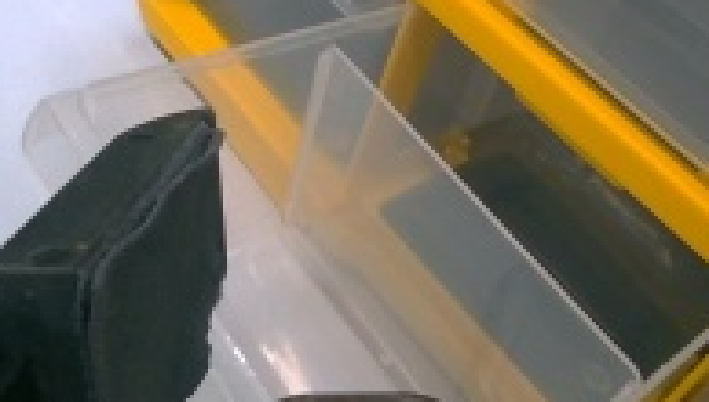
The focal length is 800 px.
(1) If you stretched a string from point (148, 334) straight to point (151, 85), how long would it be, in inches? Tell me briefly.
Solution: Between point (148, 334) and point (151, 85), the distance is 4.5 inches.
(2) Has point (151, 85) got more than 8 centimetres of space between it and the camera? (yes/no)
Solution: Yes.
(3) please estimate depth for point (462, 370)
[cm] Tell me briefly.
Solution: The range from the camera to point (462, 370) is 21.3 centimetres.
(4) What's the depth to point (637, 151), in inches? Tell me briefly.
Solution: In this image, the depth of point (637, 151) is roughly 7.1 inches.
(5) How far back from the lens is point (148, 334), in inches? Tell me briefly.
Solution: The range from the camera to point (148, 334) is 3.1 inches.
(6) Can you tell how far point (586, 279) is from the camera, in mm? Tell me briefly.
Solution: In camera coordinates, point (586, 279) has a depth of 211 millimetres.
